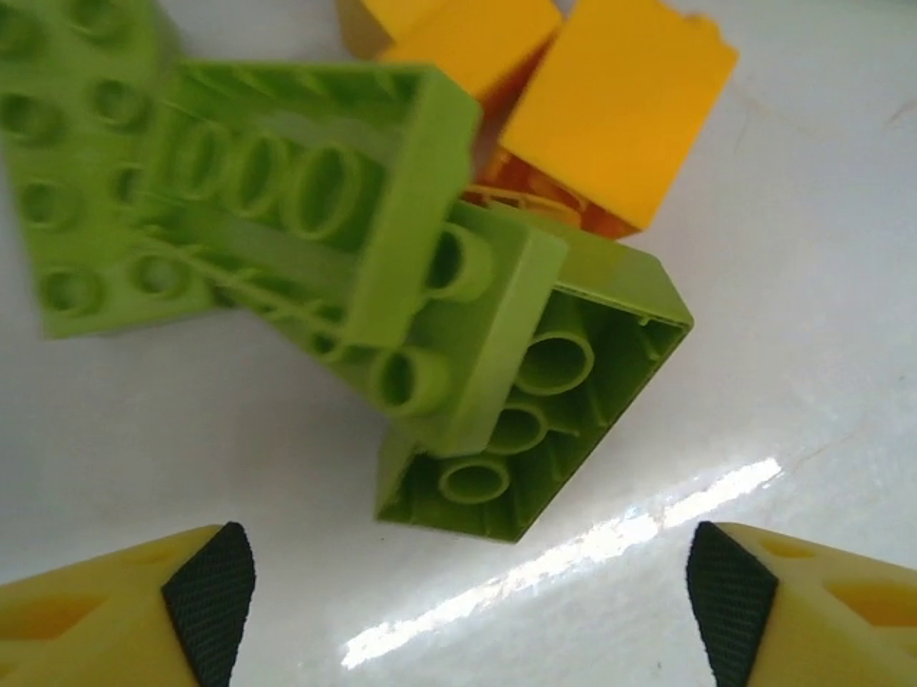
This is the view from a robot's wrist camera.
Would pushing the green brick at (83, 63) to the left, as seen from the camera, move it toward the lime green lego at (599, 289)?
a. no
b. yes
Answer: a
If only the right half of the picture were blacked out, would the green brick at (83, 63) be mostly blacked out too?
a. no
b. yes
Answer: a
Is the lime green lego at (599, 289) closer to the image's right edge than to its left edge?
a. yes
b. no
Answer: a
